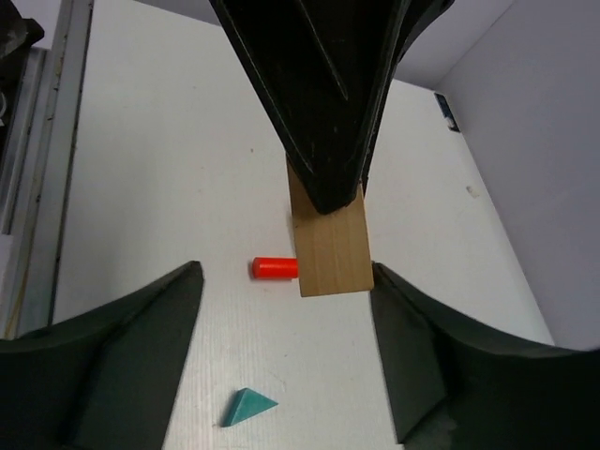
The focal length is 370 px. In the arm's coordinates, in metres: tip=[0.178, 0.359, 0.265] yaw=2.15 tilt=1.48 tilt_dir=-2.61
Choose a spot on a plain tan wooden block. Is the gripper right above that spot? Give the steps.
Plain tan wooden block: at (330, 246)
Spot straight below the gripper: (284, 271)
Error right in the image: about 0.000 m
Error up in the image: about -0.007 m (measured in the arm's xy plane; from this camera angle, the point appears above the landing spot)
Image right, in the arm's axes = (cos(yaw), sin(yaw)) = (cos(2.15), sin(2.15)) = (-0.547, 0.837)
Image up, in the arm's axes = (-sin(yaw), cos(yaw)) = (-0.837, -0.547)
Move = error right * image right + error up * image up = 0.000 * (-0.547, 0.837) + (-0.007) * (-0.837, -0.547) = (0.006, 0.004) m
New position = tip + move = (0.178, 0.359) + (0.006, 0.004) = (0.184, 0.363) m
Length of the move = sqrt(0.006^2 + 0.004^2) = 0.007 m
Lined up (within 0.02 m)? 0.007 < 0.02, so yes
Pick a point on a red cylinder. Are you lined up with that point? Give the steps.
Red cylinder: at (274, 267)
Spot straight below the gripper: (284, 271)
Error right in the image: about 0.082 m (measured in the arm's xy plane; from this camera angle, the point appears left of the landing spot)
Error up in the image: about 0.123 m
Image right, in the arm's axes = (cos(yaw), sin(yaw)) = (cos(2.15), sin(2.15)) = (-0.547, 0.837)
Image up, in the arm's axes = (-sin(yaw), cos(yaw)) = (-0.837, -0.547)
Move = error right * image right + error up * image up = 0.082 * (-0.547, 0.837) + 0.123 * (-0.837, -0.547) = (-0.148, 0.001) m
New position = tip + move = (0.178, 0.359) + (-0.148, 0.001) = (0.030, 0.360) m
Length of the move = sqrt((-0.148)^2 + 0.001^2) = 0.148 m
Lined up (within 0.02 m)? 0.148 >= 0.02, so no
